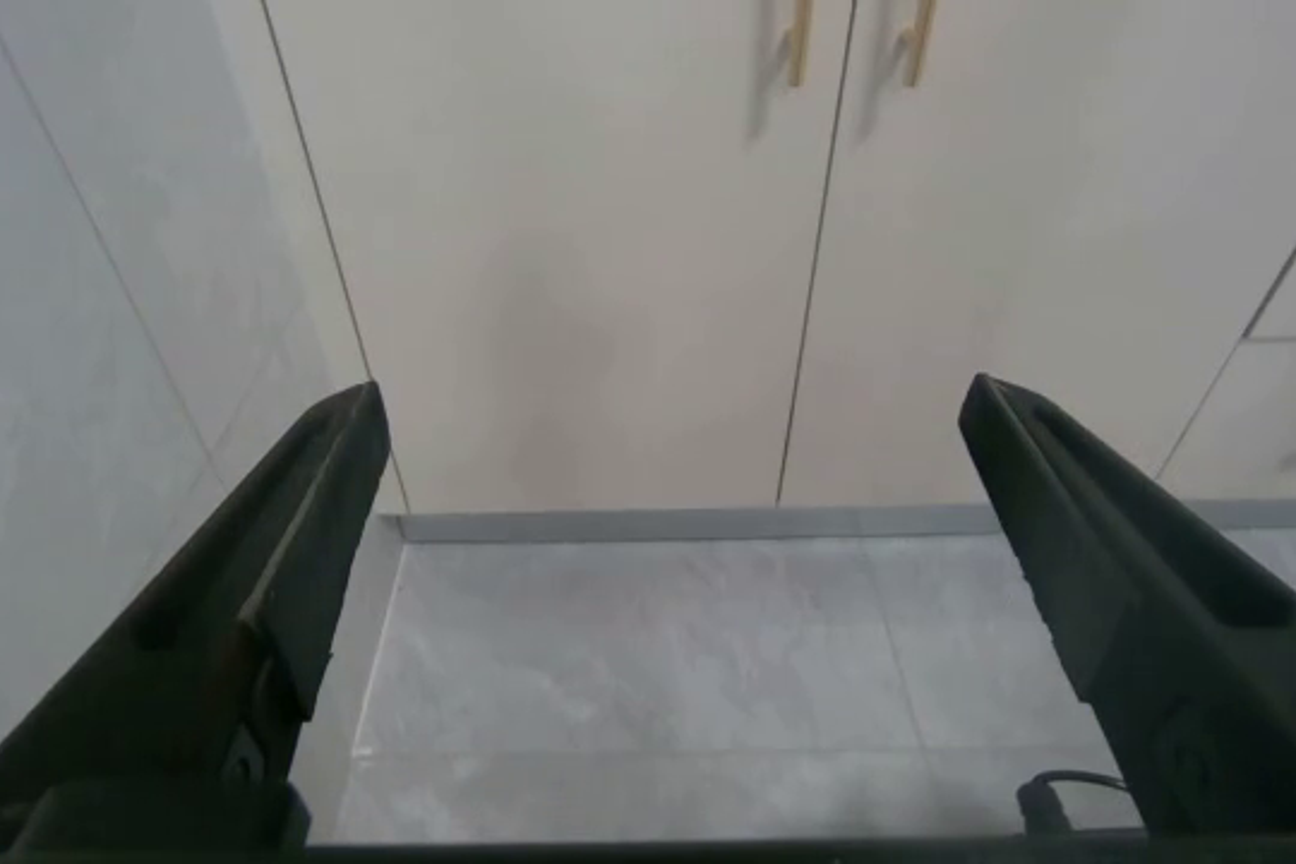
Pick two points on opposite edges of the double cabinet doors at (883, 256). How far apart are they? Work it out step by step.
Actual span ≈ 79.9 cm
Endpoints: (342, 256), (1287, 256)
Span in the image = 1287 - 342 = 945 px
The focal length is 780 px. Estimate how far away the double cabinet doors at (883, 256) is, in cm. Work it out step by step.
Depth = focal length * actual span / span in the image = 780 * 79.9 / 945 = 65.9 cm
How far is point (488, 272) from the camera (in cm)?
65.3
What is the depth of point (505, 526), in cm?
93.5
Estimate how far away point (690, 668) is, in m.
0.824
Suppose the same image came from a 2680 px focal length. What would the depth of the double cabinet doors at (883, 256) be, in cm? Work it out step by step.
Depth = focal length * actual span / span in the image = 2680 * 79.9 / 945 = 226.6 cm
